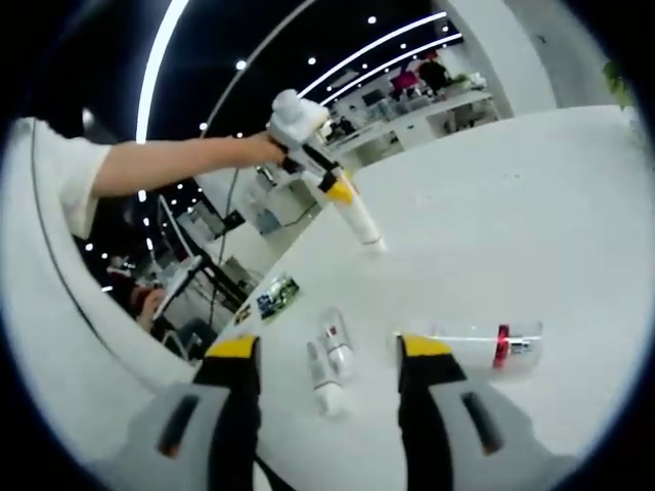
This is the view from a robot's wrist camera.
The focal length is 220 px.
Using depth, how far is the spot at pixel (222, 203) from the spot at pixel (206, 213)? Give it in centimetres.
Best guess: 66.4 cm.
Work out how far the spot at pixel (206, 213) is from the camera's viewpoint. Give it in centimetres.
Estimated at 461.2 cm.
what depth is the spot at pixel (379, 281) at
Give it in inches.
That's 13.6 in.
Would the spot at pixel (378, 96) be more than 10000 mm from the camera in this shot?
nope
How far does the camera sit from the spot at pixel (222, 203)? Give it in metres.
About 4.383 m.
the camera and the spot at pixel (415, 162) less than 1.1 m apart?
yep
